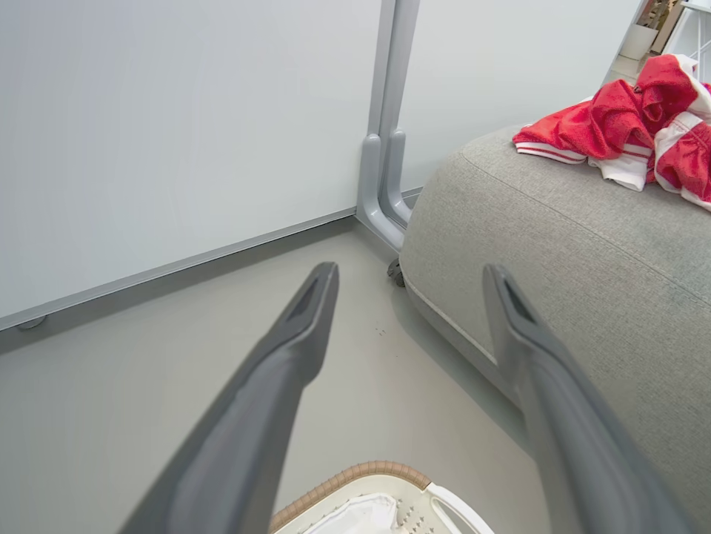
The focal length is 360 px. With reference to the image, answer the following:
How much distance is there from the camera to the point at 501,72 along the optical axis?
78.8cm

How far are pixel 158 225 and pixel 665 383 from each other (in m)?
0.64

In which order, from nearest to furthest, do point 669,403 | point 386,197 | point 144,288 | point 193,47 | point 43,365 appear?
1. point 669,403
2. point 193,47
3. point 43,365
4. point 144,288
5. point 386,197

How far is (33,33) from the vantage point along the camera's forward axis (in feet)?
1.16

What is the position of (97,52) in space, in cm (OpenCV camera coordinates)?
(-27.0, -22.5, 39.0)

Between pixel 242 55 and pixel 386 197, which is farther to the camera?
pixel 386 197

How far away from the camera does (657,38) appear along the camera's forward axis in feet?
9.61

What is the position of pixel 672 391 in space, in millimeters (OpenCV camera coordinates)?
(291, 116, 297)

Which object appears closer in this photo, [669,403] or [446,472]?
[669,403]

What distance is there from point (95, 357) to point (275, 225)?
1.075ft

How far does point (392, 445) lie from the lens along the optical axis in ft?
1.61

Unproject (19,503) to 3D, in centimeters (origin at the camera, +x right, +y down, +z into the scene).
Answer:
(-36.6, 25.7, 41.5)

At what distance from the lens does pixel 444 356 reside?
60.3 cm

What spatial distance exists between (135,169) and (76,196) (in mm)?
72

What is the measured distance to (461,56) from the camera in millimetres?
690

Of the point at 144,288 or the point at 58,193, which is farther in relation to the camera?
the point at 144,288

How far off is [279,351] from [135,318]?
62.5 cm

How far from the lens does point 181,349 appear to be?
572mm

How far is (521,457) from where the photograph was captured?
485 millimetres

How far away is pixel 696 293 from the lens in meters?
0.29

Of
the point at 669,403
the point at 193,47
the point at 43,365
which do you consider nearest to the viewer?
the point at 669,403

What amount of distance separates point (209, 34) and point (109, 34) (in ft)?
0.34

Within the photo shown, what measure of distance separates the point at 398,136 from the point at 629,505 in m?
0.73
